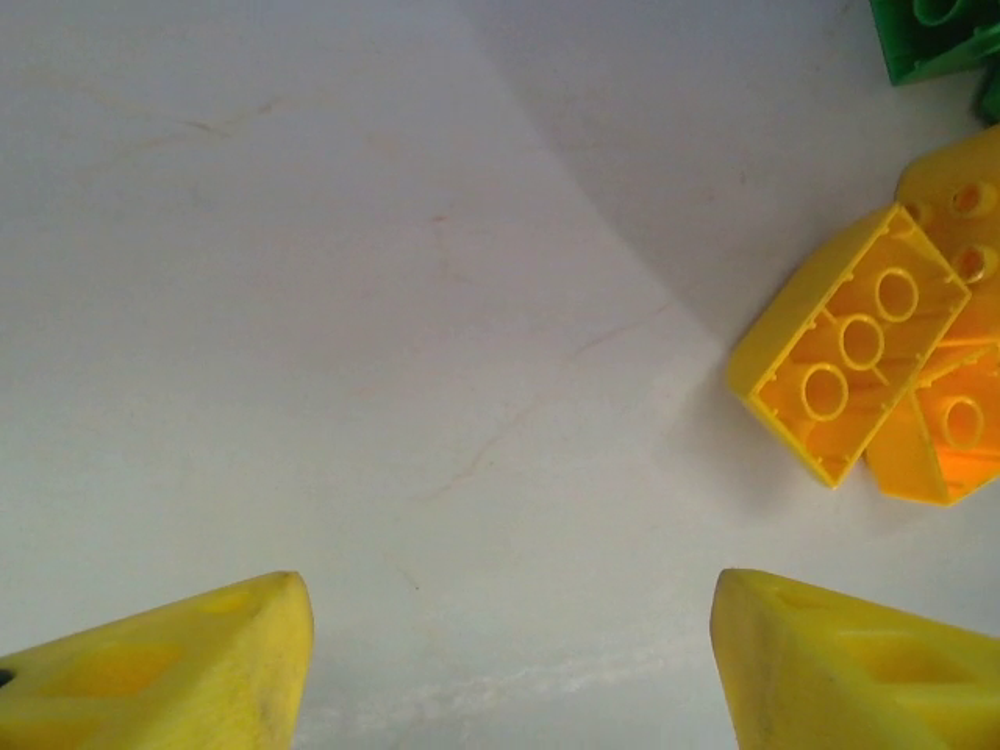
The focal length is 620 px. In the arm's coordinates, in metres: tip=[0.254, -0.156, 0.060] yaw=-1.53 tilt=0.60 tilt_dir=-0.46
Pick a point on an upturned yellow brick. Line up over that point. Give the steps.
Upturned yellow brick: at (852, 367)
Going straight down, the gripper lands at: (450, 546)
Gap right in the picture ≈ 0.089 m
Gap up in the picture ≈ 0.037 m
Picture right, in the arm's axes = (cos(yaw), sin(yaw)) = (cos(-1.53), sin(-1.53)) = (0.041, -0.999)
Picture up, in the arm's axes = (-sin(yaw), cos(yaw)) = (0.999, 0.041)
Move = gap right * picture right + gap up * picture up = 0.089 * (0.041, -0.999) + 0.037 * (0.999, 0.041) = (0.041, -0.087) m
New position = tip + move = (0.254, -0.156) + (0.041, -0.087) = (0.295, -0.243) m
Length of the move = sqrt(0.041^2 + (-0.087)^2) = 0.096 m
Already lined up (within 0.02 m)? 0.096 >= 0.02, so no
